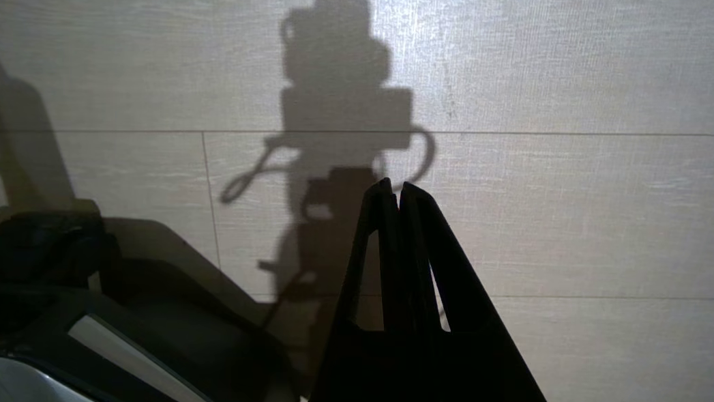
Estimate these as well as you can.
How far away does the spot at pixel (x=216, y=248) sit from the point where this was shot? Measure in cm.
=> 51.1
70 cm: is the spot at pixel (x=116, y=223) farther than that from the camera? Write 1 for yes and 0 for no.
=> 0
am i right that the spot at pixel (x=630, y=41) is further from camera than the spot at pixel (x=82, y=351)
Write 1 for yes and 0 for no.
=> 1
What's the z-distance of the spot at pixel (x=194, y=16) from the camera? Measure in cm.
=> 42.3
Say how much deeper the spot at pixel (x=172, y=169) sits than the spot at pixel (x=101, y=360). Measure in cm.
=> 18.5
